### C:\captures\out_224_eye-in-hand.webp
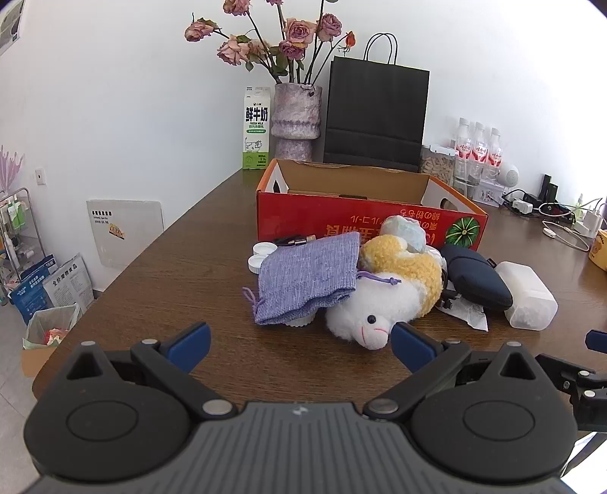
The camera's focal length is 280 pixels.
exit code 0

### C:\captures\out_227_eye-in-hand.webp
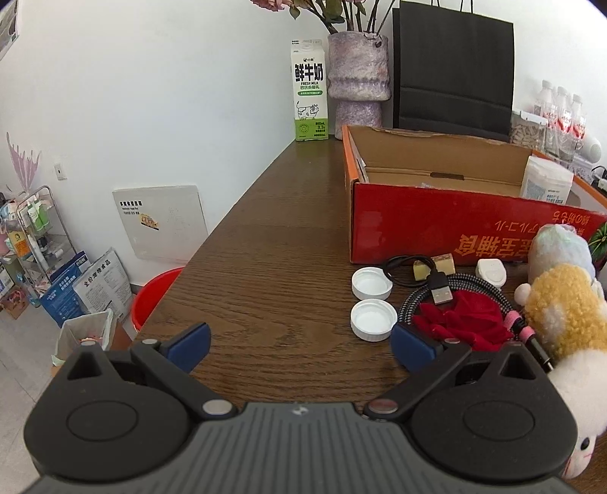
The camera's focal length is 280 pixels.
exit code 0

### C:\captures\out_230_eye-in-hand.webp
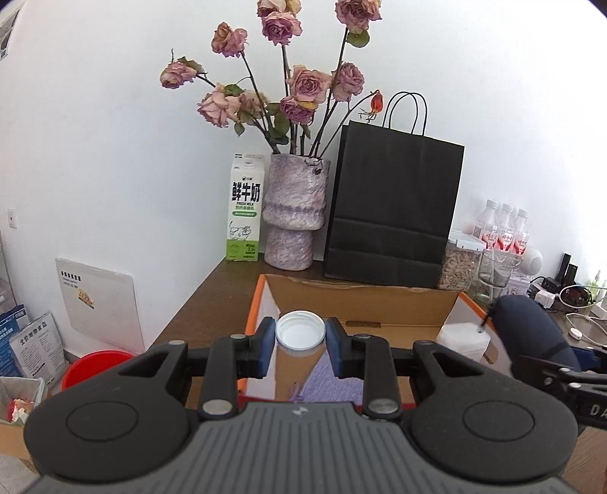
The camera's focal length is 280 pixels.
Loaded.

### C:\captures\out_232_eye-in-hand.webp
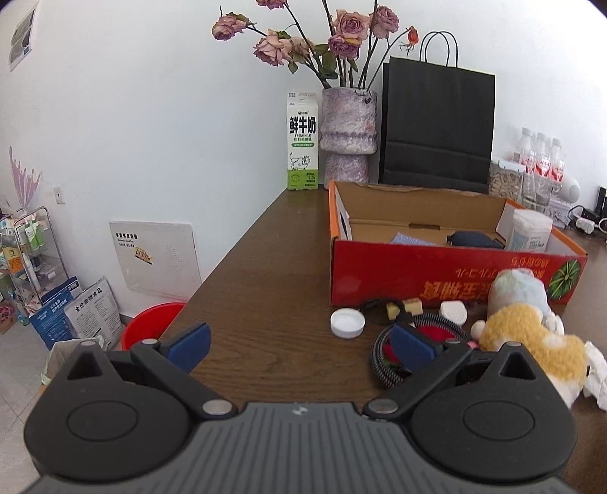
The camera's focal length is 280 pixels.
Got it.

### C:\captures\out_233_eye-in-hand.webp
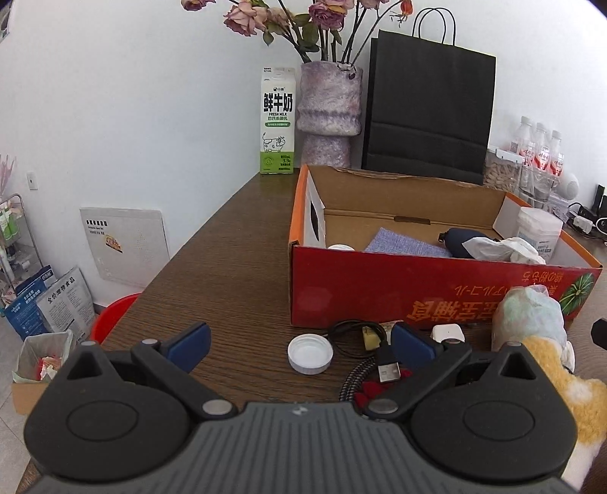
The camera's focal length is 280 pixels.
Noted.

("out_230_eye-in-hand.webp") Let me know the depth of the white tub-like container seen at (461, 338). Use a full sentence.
By my estimate, the white tub-like container seen at (461, 338) is 272 millimetres from the camera.
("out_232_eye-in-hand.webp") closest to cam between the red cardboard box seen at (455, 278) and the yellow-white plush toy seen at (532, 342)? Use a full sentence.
Looking at the red cardboard box seen at (455, 278) and the yellow-white plush toy seen at (532, 342), what sits nearer the lens is the yellow-white plush toy.
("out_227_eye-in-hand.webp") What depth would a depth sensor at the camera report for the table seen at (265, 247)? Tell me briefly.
The table seen at (265, 247) sits 259 millimetres from the camera.
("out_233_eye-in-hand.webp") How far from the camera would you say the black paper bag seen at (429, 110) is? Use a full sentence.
The camera is separated from the black paper bag seen at (429, 110) by 460 millimetres.
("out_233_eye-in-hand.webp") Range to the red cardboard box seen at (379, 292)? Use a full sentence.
By my estimate, the red cardboard box seen at (379, 292) is 184 millimetres from the camera.
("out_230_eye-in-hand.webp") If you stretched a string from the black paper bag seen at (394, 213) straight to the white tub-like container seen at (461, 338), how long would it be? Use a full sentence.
A string stretched from the black paper bag seen at (394, 213) to the white tub-like container seen at (461, 338) would measure 331 millimetres.
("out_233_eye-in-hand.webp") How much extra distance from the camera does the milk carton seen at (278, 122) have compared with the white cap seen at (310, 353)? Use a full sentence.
From the camera, the milk carton seen at (278, 122) is more distant than the white cap seen at (310, 353) by 353 millimetres.
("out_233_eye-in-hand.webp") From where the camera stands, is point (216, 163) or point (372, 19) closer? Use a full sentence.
Checking point (216, 163) against point (372, 19), the one with less depth is point (372, 19).
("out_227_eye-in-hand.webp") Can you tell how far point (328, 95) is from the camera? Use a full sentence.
Relative to the camera, point (328, 95) sits at a depth of 543 millimetres.
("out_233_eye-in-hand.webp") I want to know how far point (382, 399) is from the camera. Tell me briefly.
The z-distance from the camera to point (382, 399) is 62 millimetres.
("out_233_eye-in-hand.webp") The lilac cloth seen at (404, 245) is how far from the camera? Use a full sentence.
The camera is separated from the lilac cloth seen at (404, 245) by 316 millimetres.
